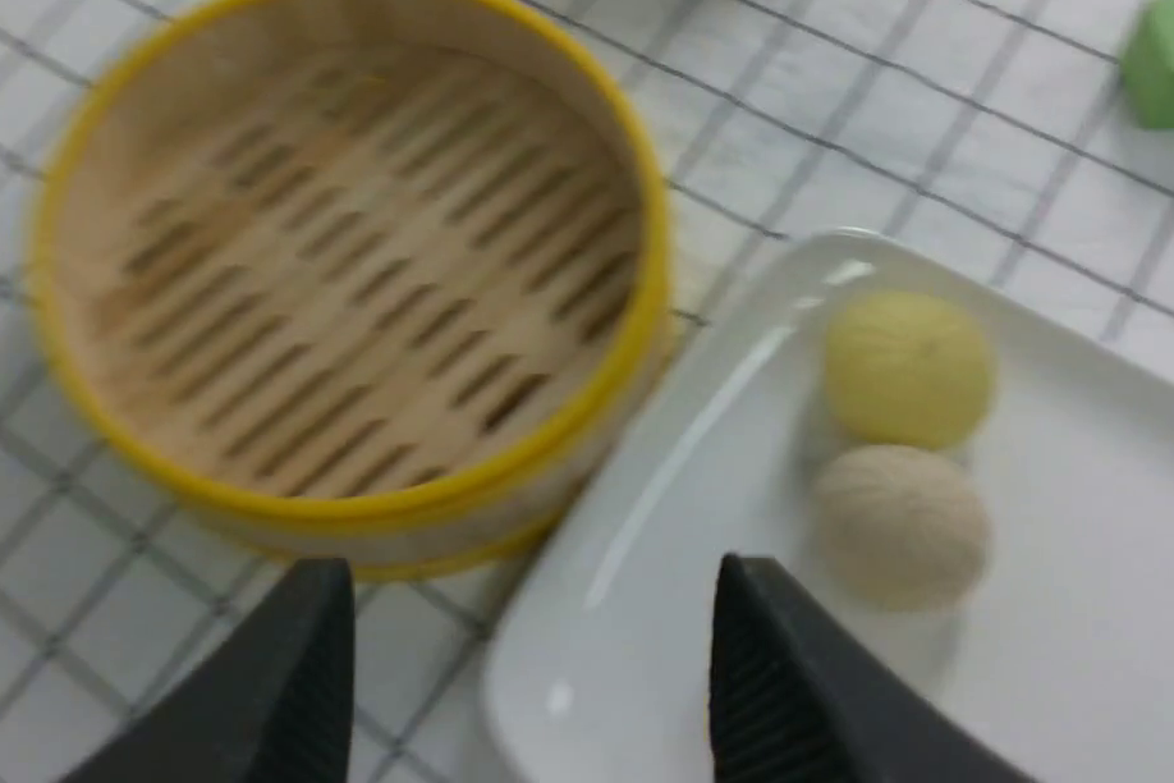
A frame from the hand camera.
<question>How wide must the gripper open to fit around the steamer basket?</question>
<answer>The steamer basket: about 9.1 inches.</answer>
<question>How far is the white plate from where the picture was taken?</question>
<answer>Somewhere near 14.0 inches.</answer>
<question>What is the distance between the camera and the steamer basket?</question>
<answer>Roughly 14.5 inches from the viewpoint.</answer>
